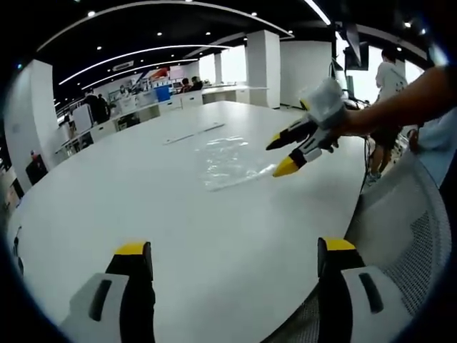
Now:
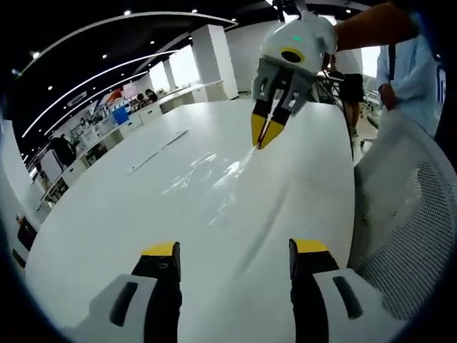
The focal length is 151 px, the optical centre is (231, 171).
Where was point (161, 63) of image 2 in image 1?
[212, 55]
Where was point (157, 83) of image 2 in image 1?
[204, 73]
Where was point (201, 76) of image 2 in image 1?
[248, 78]
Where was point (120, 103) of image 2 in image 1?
[163, 82]
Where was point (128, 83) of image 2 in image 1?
[176, 65]
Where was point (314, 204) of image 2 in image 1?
[314, 214]
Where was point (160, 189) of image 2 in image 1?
[187, 165]
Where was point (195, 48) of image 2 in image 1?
[248, 49]
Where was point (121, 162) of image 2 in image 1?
[155, 134]
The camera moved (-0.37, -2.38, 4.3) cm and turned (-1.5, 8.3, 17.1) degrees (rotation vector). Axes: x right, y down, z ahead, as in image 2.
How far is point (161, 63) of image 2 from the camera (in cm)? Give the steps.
Same point in image 1: (212, 55)
Lens distortion: too large to triangulate
Estimated depth ≈ 467.3 cm
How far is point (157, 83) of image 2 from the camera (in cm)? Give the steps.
Same point in image 1: (204, 73)
Lens distortion: too large to triangulate
Estimated depth ≈ 531.5 cm
